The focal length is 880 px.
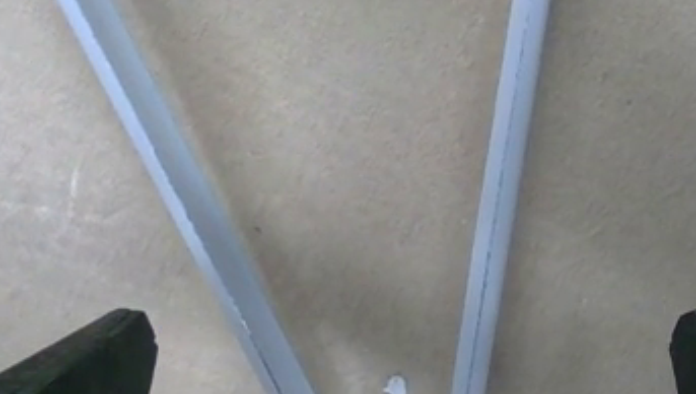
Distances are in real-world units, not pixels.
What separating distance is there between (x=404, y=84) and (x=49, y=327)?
3.71 inches

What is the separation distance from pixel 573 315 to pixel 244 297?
0.234ft

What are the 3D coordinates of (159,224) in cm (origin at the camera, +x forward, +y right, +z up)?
(19.0, -4.0, -0.6)

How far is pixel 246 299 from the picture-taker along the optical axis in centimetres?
19.0

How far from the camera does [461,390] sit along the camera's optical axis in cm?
18.9

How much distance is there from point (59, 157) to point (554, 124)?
0.10 meters

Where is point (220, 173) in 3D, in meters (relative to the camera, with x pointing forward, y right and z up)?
(0.187, -0.026, 0.005)

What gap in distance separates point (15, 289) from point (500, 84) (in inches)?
4.45

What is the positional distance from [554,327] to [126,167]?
9.7 cm

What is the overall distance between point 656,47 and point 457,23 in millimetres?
41

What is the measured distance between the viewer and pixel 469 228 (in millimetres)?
185

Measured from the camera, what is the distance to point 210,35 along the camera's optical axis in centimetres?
18.2

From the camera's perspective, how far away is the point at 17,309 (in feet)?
0.64

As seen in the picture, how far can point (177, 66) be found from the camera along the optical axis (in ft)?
0.60

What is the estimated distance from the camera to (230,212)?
0.19 m

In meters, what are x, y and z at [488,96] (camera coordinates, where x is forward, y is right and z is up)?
(0.180, 0.029, 0.020)

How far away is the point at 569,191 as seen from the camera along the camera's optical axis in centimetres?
18.2

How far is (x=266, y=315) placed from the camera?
0.628 ft
